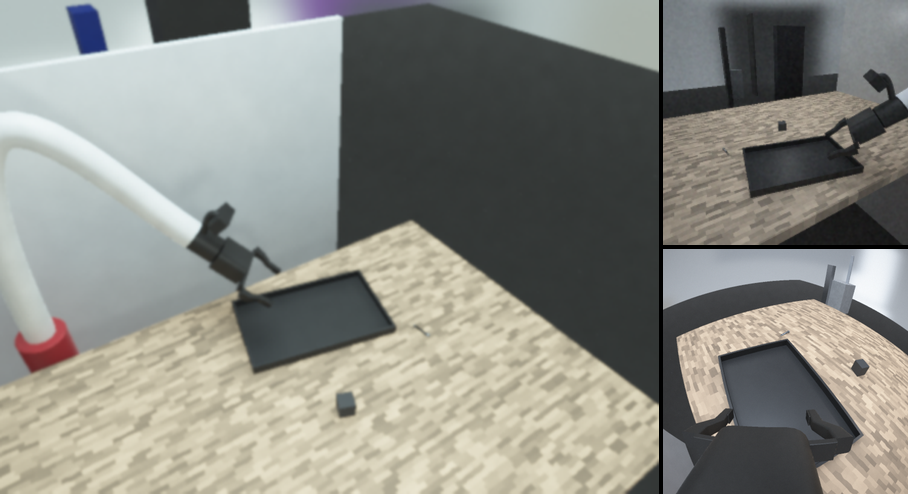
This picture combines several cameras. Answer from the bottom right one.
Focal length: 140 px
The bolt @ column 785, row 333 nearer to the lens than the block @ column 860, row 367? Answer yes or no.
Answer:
No.
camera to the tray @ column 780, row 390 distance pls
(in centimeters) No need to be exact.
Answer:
27 centimeters.
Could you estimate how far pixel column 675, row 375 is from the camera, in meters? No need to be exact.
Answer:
1.17 meters.
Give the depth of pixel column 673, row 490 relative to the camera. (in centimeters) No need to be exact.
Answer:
30 centimeters.
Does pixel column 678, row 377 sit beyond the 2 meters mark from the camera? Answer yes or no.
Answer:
No.
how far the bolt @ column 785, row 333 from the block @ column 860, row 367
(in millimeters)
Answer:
229 millimeters.
